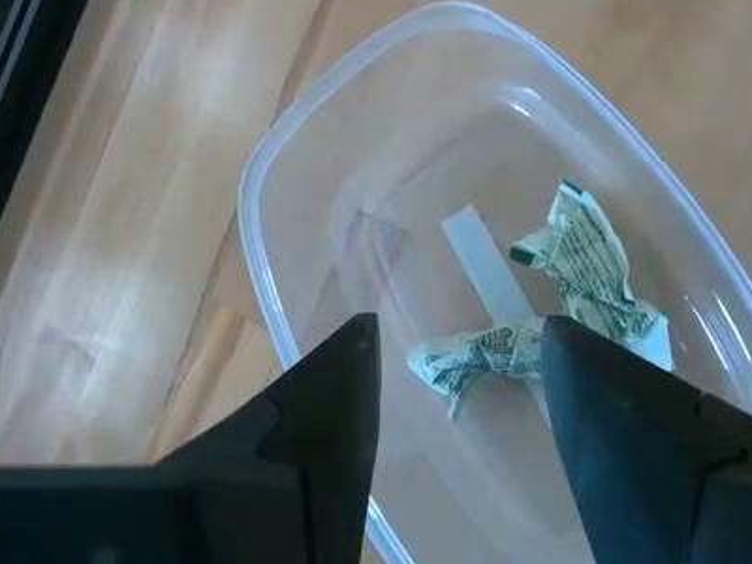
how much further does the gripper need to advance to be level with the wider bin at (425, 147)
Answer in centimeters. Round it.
The axial distance from the jaws to the wider bin at (425, 147) is 9 centimeters.
